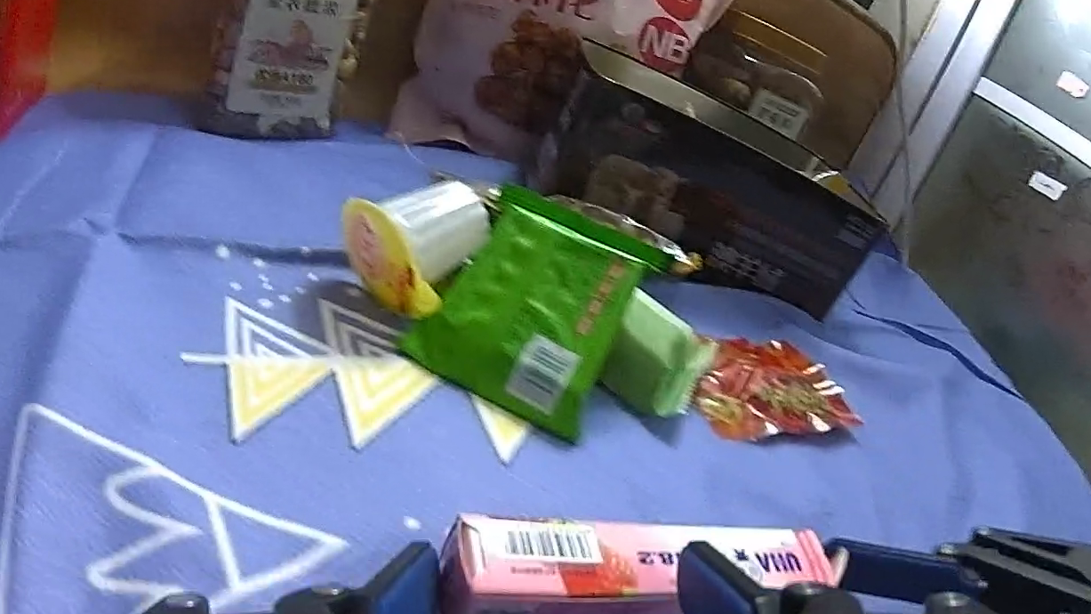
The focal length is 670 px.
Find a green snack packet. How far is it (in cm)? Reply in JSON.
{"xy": [525, 327], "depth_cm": 22.4}
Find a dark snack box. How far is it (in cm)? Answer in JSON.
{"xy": [644, 146], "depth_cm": 32.4}
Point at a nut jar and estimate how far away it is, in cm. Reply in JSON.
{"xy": [288, 37], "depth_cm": 31.1}
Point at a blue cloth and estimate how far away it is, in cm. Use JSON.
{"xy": [42, 472], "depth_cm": 12.6}
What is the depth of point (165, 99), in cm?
33.8
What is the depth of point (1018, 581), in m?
0.183
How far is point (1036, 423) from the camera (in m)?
0.456
